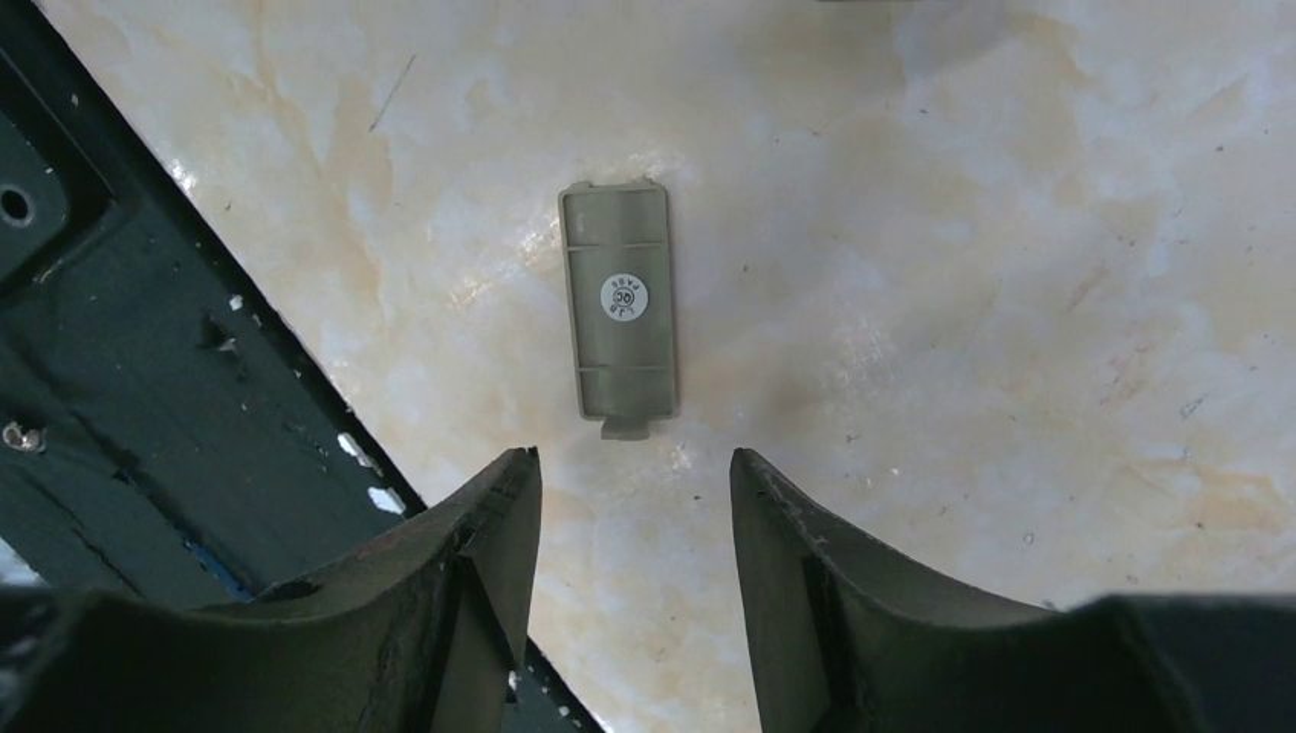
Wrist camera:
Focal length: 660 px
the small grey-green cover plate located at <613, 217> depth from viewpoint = 14.9 cm.
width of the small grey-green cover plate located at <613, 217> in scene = 2.4 cm.
